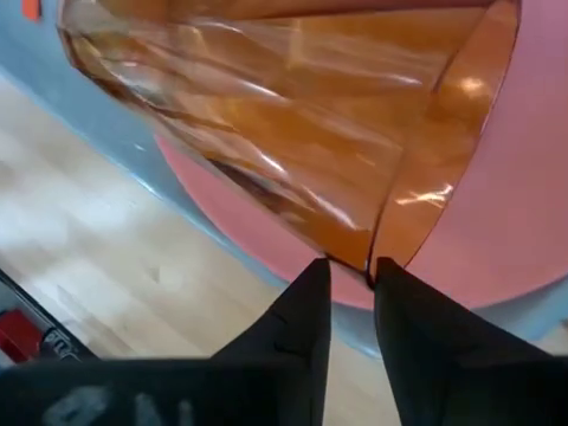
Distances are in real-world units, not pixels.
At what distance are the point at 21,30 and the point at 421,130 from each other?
0.305m

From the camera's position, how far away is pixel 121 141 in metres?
0.263

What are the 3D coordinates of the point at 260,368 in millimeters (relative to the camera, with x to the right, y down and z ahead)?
(-2, 14, 35)

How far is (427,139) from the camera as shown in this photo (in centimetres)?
14.5

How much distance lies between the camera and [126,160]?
10.12 inches

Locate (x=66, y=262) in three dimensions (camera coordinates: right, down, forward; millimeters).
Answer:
(-237, 54, 445)

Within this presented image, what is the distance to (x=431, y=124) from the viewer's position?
14.3cm

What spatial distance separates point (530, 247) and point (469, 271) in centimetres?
2.7

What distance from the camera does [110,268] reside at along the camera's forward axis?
38.9cm

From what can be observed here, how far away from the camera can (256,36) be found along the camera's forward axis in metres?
0.167

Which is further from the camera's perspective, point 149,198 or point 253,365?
point 149,198

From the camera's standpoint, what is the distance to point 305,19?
15.8 cm

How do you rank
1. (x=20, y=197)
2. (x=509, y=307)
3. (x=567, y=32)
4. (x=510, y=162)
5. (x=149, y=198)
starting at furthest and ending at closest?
1. (x=20, y=197)
2. (x=149, y=198)
3. (x=509, y=307)
4. (x=510, y=162)
5. (x=567, y=32)

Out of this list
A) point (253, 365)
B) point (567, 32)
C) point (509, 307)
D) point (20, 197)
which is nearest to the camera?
point (253, 365)

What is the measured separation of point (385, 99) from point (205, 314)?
23.9 cm

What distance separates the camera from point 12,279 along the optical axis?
58.4cm

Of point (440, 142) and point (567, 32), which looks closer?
point (567, 32)

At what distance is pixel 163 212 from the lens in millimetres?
296

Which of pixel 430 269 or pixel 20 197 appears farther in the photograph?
pixel 20 197

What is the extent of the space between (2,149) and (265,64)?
0.371m

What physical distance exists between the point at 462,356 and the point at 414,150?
0.104 m

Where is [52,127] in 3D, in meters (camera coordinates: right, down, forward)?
(-0.193, -0.072, 0.340)

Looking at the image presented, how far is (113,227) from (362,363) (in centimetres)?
24.3
